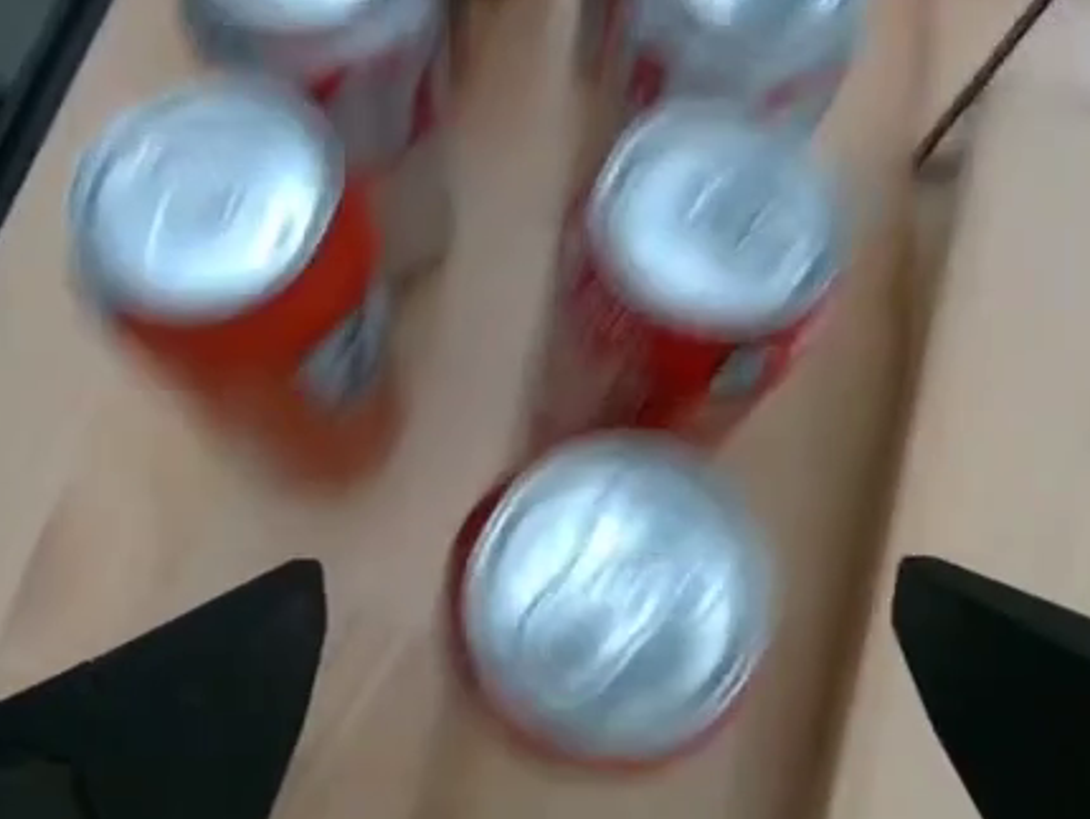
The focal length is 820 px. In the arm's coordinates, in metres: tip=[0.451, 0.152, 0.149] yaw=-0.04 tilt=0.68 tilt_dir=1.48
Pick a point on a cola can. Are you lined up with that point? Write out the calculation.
Cola can: at (612, 559)
Spot straight below the gripper: (592, 618)
Gap right in the picture ~ 0.004 m
Gap up in the picture ~ 0.010 m
Picture right, in the arm's axes = (cos(yaw), sin(yaw)) = (cos(-0.04), sin(-0.04)) = (0.999, -0.040)
Picture up, in the arm's axes = (-sin(yaw), cos(yaw)) = (0.040, 0.999)
Move = gap right * picture right + gap up * picture up = 0.004 * (0.999, -0.040) + 0.010 * (0.040, 0.999) = (0.004, 0.010) m
Goal = tip + move = (0.451, 0.152) + (0.004, 0.010) = (0.455, 0.162) m
Distance to move = sqrt(0.004**2 + 0.010**2) = 0.011 m
Lined up (within 0.02 m)? 0.011 < 0.02, so yes
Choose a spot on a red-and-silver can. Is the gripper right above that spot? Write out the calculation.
Red-and-silver can: at (703, 242)
Spot straight below the gripper: (592, 618)
Gap right in the picture ~ 0.025 m
Gap up in the picture ~ 0.079 m
Picture right, in the arm's axes = (cos(yaw), sin(yaw)) = (cos(-0.04), sin(-0.04)) = (0.999, -0.040)
Picture up, in the arm's axes = (-sin(yaw), cos(yaw)) = (0.040, 0.999)
Move = gap right * picture right + gap up * picture up = 0.025 * (0.999, -0.040) + 0.079 * (0.040, 0.999) = (0.028, 0.078) m
Goal = tip + move = (0.451, 0.152) + (0.028, 0.078) = (0.479, 0.230) m
Distance to move = sqrt(0.028**2 + 0.078**2) = 0.083 m
Lined up (within 0.02 m)? 0.083 >= 0.02, so no
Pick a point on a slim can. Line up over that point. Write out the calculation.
Slim can: at (726, 44)
Spot straight below the gripper: (592, 618)
Gap right in the picture ~ 0.036 m
Gap up in the picture ~ 0.138 m
Picture right, in the arm's axes = (cos(yaw), sin(yaw)) = (cos(-0.04), sin(-0.04)) = (0.999, -0.040)
Picture up, in the arm's axes = (-sin(yaw), cos(yaw)) = (0.040, 0.999)
Move = gap right * picture right + gap up * picture up = 0.036 * (0.999, -0.040) + 0.138 * (0.040, 0.999) = (0.041, 0.136) m
Goal = tip + move = (0.451, 0.152) + (0.041, 0.136) = (0.492, 0.288) m
Distance to move = sqrt(0.041**2 + 0.136**2) = 0.142 m
Lined up before the move (within 0.02 m)? 0.142 >= 0.02, so no
